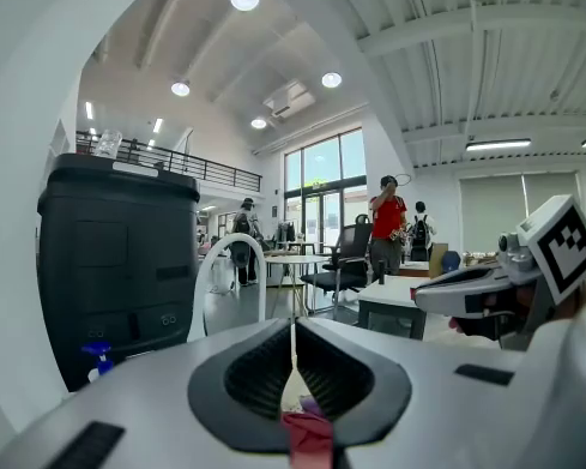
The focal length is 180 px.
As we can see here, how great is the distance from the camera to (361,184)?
4.840m

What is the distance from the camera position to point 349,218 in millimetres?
5140

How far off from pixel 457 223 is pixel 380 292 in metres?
3.986

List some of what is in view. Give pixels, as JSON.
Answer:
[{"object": "red towel", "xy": [308, 443]}]

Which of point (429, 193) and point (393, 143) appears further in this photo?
point (429, 193)

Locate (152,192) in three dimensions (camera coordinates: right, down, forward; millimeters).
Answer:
(-432, -126, 463)

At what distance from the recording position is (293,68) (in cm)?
352.1

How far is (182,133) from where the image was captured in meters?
4.556

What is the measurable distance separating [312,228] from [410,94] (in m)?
4.616

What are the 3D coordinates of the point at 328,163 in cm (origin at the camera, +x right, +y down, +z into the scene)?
(115.3, -224.8, 545.2)

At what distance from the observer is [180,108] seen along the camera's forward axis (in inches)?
160.64

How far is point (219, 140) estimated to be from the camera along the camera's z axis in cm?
537.5

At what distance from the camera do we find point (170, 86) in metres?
3.551

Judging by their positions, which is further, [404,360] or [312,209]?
[312,209]

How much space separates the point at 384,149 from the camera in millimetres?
4080

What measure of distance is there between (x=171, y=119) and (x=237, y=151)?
2480mm

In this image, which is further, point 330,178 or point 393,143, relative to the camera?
point 330,178

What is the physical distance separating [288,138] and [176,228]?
20.008 ft
